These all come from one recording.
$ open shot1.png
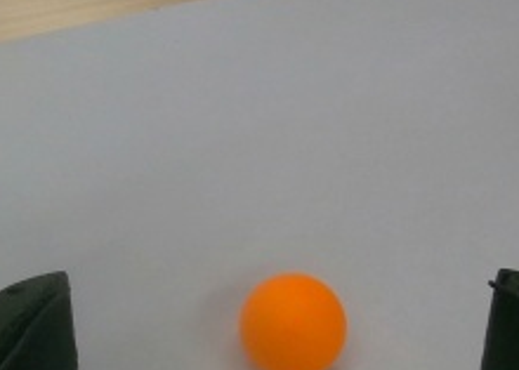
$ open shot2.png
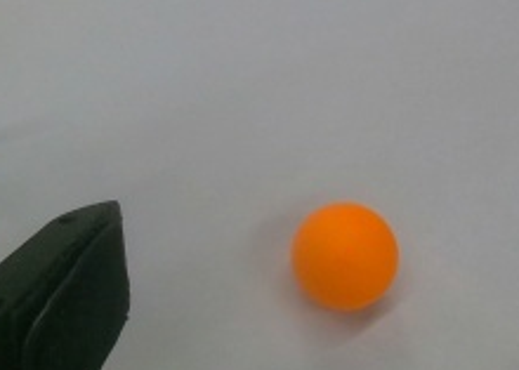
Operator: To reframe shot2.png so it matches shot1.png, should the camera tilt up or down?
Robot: up
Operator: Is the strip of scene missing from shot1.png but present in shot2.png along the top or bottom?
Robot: bottom
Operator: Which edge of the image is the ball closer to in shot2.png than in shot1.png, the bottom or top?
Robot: top
